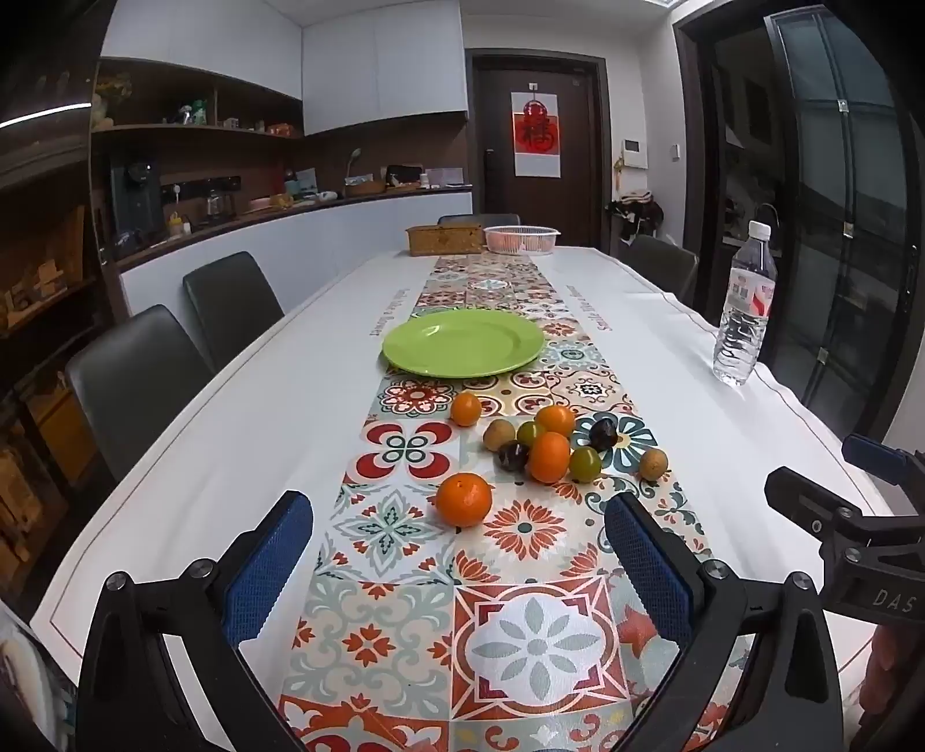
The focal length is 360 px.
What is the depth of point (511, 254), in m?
1.10
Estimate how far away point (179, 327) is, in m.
0.71
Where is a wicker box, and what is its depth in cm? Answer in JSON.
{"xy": [425, 239], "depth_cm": 112.9}
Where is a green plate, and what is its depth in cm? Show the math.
Position in the image: (470, 343)
Endpoints: (382, 348), (543, 339)
Size in pixels = √((543 − 382)² + (348 − 339)²) = 161 px
Physical size ≈ 21.6 cm
Distance = focal length × physical size ÷ size in pixels = 360 × 21.6 ÷ 161 = 48.3 cm
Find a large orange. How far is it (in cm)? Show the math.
Position in the image: (463, 497)
Endpoints: (444, 519), (483, 479)
Size in pixels = √((483 − 444)² + (519 − 479)²) = 56 px
Physical size ≈ 3.9 cm
Distance = focal length × physical size ÷ size in pixels = 360 × 3.9 ÷ 56 = 25.1 cm
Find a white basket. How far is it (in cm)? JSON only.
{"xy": [509, 239], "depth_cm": 109.0}
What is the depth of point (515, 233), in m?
1.06
